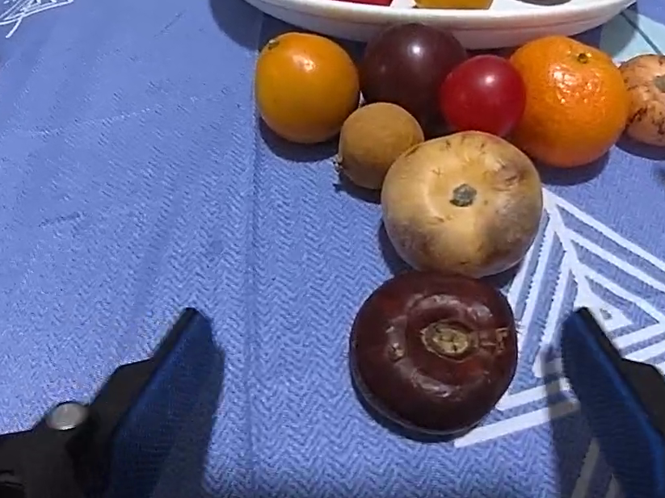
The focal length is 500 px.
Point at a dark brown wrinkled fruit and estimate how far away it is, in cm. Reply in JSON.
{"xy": [435, 339], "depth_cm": 11.3}
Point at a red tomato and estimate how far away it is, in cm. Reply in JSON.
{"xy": [484, 95], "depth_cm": 14.3}
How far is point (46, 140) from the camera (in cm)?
18.8
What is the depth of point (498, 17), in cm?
17.1
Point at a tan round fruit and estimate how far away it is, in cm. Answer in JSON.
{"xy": [376, 131], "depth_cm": 15.1}
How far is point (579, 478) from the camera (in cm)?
10.4
